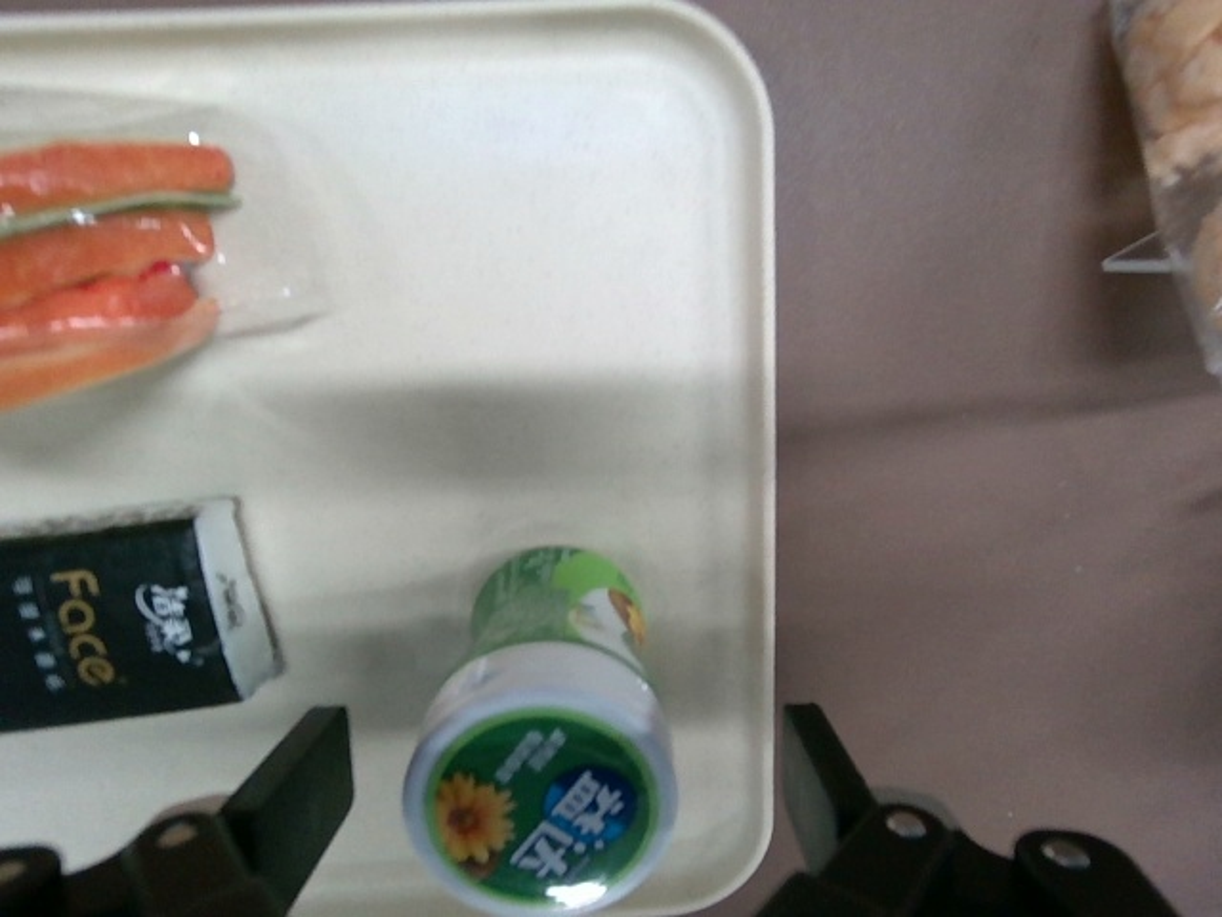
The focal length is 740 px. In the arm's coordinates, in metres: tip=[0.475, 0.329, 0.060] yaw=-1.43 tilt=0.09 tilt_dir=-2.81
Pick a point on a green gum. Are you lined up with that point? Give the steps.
Green gum: at (548, 757)
Going straight down, the gripper lands at: (573, 712)
Error right in the image ~ -0.004 m
Error up in the image ~ 0.000 m
Image right, in the arm's axes = (cos(yaw), sin(yaw)) = (cos(-1.43), sin(-1.43)) = (0.140, -0.990)
Image up, in the arm's axes = (-sin(yaw), cos(yaw)) = (0.990, 0.140)
Move = error right * image right + error up * image up = -0.004 * (0.140, -0.990) + 0.000 * (0.990, 0.140) = (-0.001, 0.004) m
Target = tip + move = (0.475, 0.329) + (-0.001, 0.004) = (0.474, 0.333) m
Distance to move = sqrt((-0.001)**2 + 0.004**2) = 0.004 m
Lined up (within 0.02 m)? 0.004 < 0.02, so yes
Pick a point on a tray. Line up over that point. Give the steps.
Tray: at (573, 230)
Going straight down, the gripper lands at: (573, 712)
Error right in the image ~ 0.000 m
Error up in the image ~ 0.103 m
Image right, in the arm's axes = (cos(yaw), sin(yaw)) = (cos(-1.43), sin(-1.43)) = (0.140, -0.990)
Image up, in the arm's axes = (-sin(yaw), cos(yaw)) = (0.990, 0.140)
Move = error right * image right + error up * image up = 0.000 * (0.140, -0.990) + 0.103 * (0.990, 0.140) = (0.102, 0.014) m
Target = tip + move = (0.475, 0.329) + (0.102, 0.014) = (0.577, 0.343) m
Distance to move = sqrt(0.102**2 + 0.014**2) = 0.103 m
Lined up to begin with (within 0.02 m)? 0.103 >= 0.02, so no
